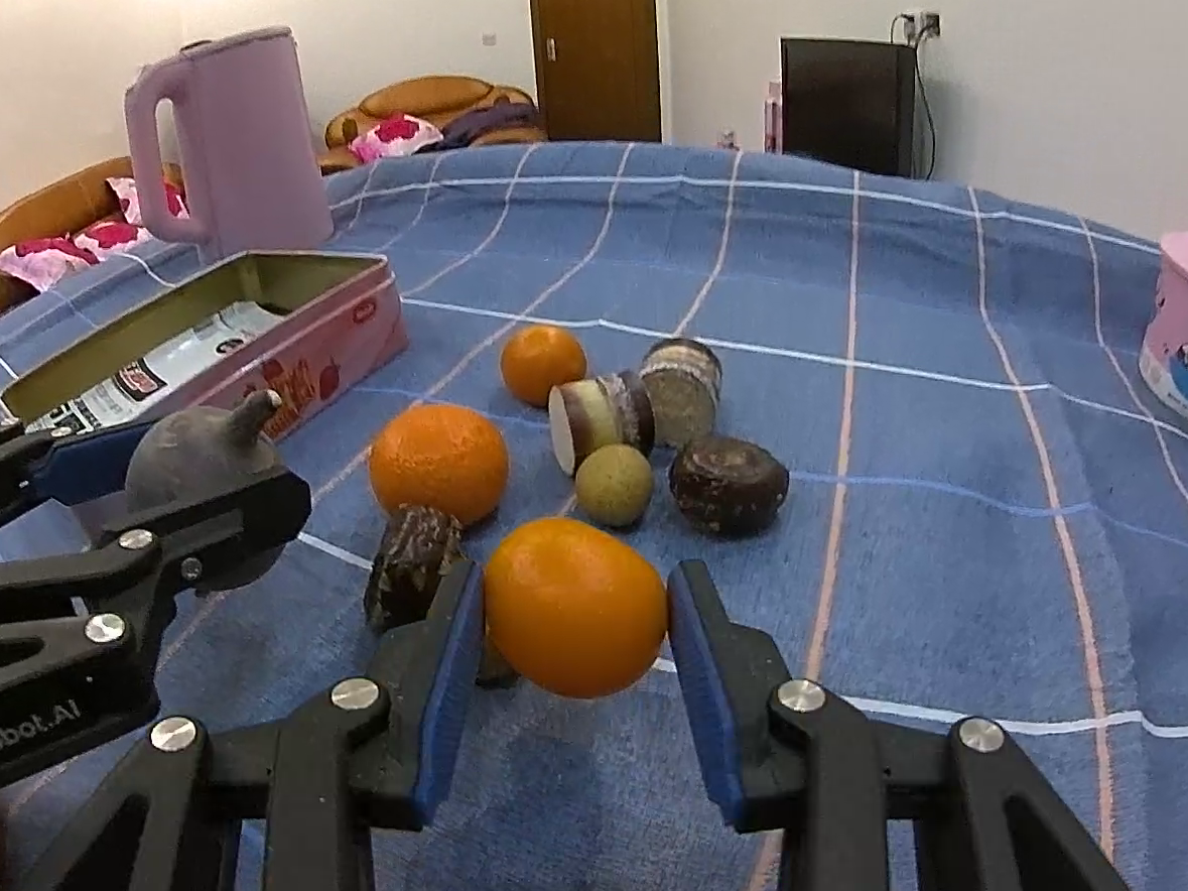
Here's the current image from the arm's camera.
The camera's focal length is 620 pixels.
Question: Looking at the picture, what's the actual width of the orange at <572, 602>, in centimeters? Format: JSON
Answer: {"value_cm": 3.7}

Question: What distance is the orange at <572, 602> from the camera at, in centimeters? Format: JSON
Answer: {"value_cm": 10.7}

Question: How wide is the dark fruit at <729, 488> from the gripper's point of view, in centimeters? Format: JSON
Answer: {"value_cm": 3.6}

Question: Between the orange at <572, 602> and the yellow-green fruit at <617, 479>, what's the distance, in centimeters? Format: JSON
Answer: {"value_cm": 8.7}

